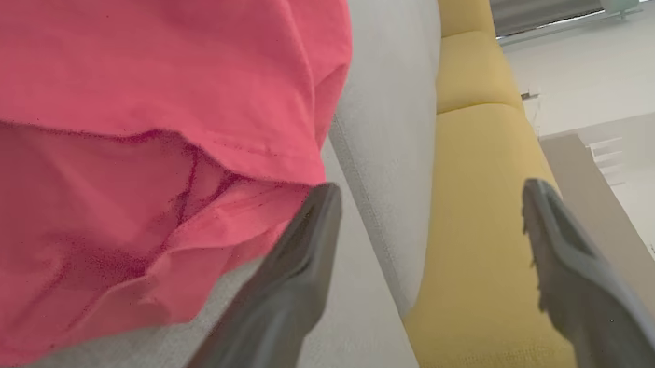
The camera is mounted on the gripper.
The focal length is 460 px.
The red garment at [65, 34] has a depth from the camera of 15.5 centimetres.
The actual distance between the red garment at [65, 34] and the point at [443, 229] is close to 96.3 centimetres.
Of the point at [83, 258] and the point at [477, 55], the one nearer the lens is the point at [83, 258].
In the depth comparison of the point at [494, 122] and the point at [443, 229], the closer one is the point at [443, 229].
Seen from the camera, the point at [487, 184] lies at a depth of 113.7 centimetres.
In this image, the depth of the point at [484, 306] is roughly 80.1 centimetres.
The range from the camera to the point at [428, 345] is 79.3 centimetres.
